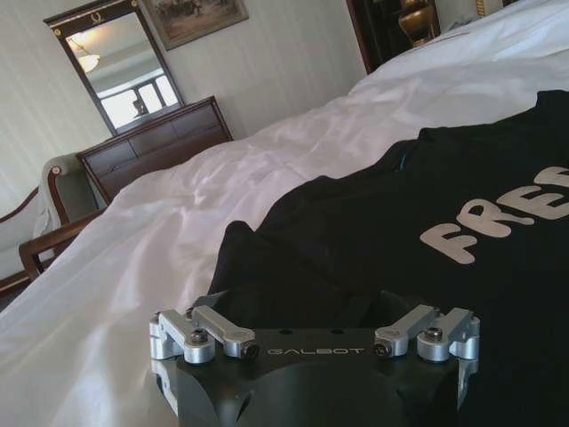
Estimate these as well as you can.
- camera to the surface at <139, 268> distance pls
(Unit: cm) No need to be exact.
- Around 44 cm.
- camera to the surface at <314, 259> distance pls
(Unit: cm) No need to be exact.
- Around 29 cm.
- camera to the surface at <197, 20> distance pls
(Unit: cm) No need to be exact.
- Around 303 cm.
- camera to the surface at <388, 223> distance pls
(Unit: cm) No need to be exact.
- Around 30 cm.
